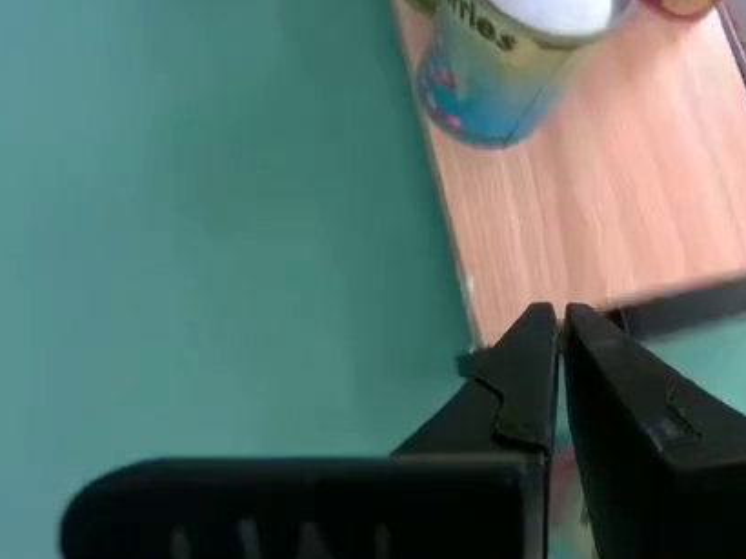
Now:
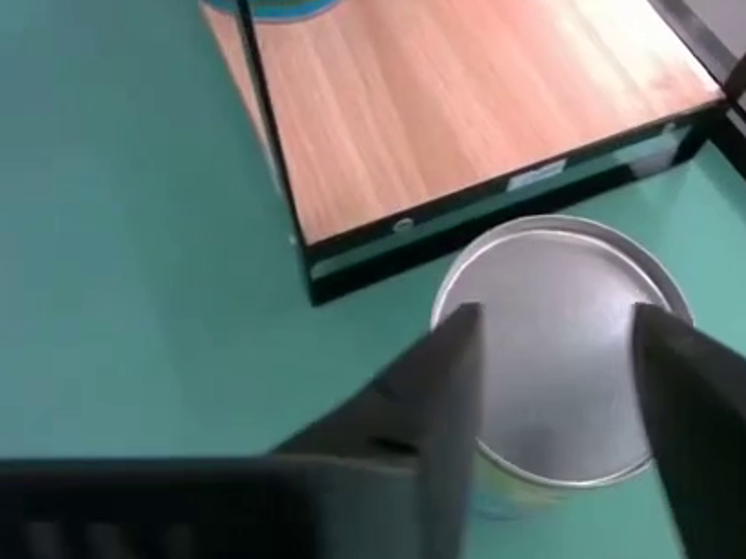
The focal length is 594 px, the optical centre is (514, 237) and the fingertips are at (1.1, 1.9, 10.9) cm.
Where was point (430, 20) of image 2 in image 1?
[601, 166]
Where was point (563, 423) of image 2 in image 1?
out of view
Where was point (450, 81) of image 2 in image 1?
[607, 227]
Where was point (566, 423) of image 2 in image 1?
out of view
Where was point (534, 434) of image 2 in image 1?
out of view
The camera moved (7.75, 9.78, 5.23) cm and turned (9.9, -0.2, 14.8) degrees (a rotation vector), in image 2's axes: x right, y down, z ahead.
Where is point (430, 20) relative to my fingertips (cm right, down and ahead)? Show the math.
In image 1: (601, 166)
Lens distortion: small
Corrected for the turn = (601, 166) rotated by (-9.9, 0.2, -14.8) degrees = (595, 248)
Disparity in y = 248 − 20 = 228 px
Pixels from centre = 248 − 237 = 11 px
Depth = (focal length × move down − pixels from centre × move ahead) ÷ disparity = (594 × 9.78 − 11 × 5.23) ÷ 228 = (5809.32 − 57.53) ÷ 228 = 5751.79 ÷ 228 = 25.2 cm
Right of the camera = (x − centre x) × depth ÷ focal length = (430 − 514) × 25.2 ÷ 594 = -3.6 cm
Down from the camera = (y − centre y) × depth ÷ focal length = (20 − 237) × 25.2 ÷ 594 = -9.2 cm
Offset = (right, down, depth) − fingertips = (-3.6, -9.2, 25.2) − (1.1, 1.9, 10.9) = (-4.7, -11.1, 14.3) cm
If I closed now, would that point be between the fingertips? no
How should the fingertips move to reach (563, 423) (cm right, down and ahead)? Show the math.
In image 1: out of view, so can't triangulate
Estimated depth ≈ 12.7 cm
Right of the camera = (x − centre x) × depth ÷ focal length = (563 − 514) × 12.7 ÷ 594 = 1.0 cm
Down from the camera = (y − centre y) × depth ÷ focal length = (423 − 237) × 12.7 ÷ 594 = 4.0 cm
Offset = (right, down, depth) − fingertips = (1.0, 4.0, 12.7) − (1.1, 1.9, 10.9) = (-0.1, 2.1, 1.8) cm
If I closed now, would that point be between the fingertips? no
